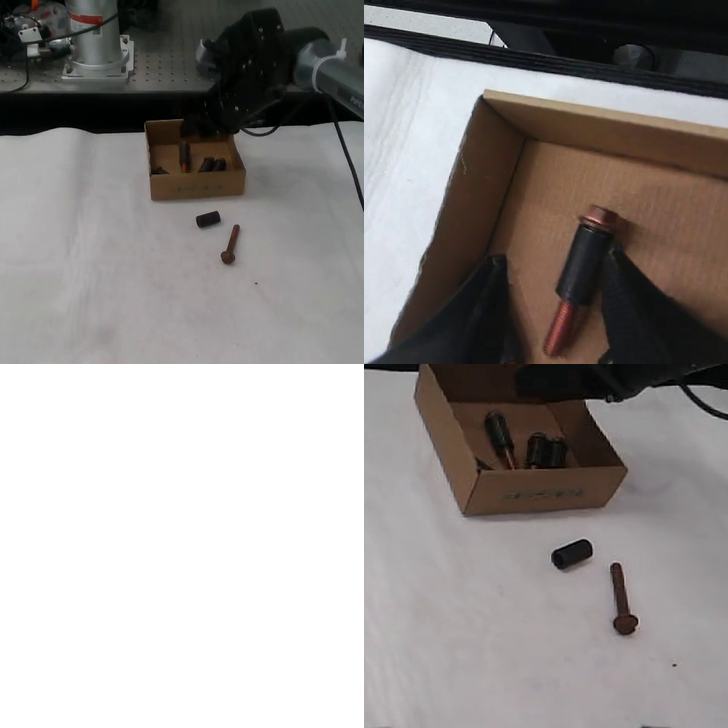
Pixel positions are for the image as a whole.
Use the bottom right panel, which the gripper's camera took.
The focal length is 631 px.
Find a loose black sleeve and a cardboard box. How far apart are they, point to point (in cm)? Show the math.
Loose black sleeve: at (571, 557), depth ≈ 54.7 cm
Cardboard box: at (539, 493), depth ≈ 55.8 cm
Gap in the image plane ≈ 6.4 cm
Depth gap = 55.8 − 54.7 = 1.1 cm
Total distance = √(gap in the image plane² + depth gap²) = √(6.4² + 1.1²) = 6.5 cm
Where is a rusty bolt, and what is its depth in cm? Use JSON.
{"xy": [621, 596], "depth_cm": 54.7}
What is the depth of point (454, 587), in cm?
50.7
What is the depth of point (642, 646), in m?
0.535
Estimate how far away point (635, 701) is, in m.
0.500
